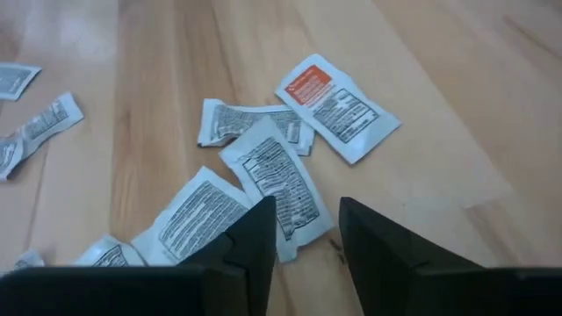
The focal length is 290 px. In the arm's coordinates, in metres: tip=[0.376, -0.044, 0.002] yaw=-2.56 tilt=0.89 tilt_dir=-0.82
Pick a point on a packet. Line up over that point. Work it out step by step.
Packet: at (274, 179)
Spot straight below the gripper: (312, 217)
Gap right in the image ≈ -0.016 m
Gap up in the image ≈ 0.019 m
Image right, in the arm's axes = (cos(yaw), sin(yaw)) = (cos(-2.56), sin(-2.56)) = (-0.836, -0.549)
Image up, in the arm's axes = (-sin(yaw), cos(yaw)) = (0.549, -0.836)
Move = gap right · image right + gap up · image up = -0.016 · (-0.836, -0.549) + 0.019 · (0.549, -0.836) = (0.024, -0.007) m
Target = tip + move = (0.376, -0.044) + (0.024, -0.007) = (0.400, -0.051) m
Distance to move = √(0.024² + (-0.007)²) = 0.025 m
Lined up to begin with (within 0.02 m)? 0.025 ≥ 0.02, so no
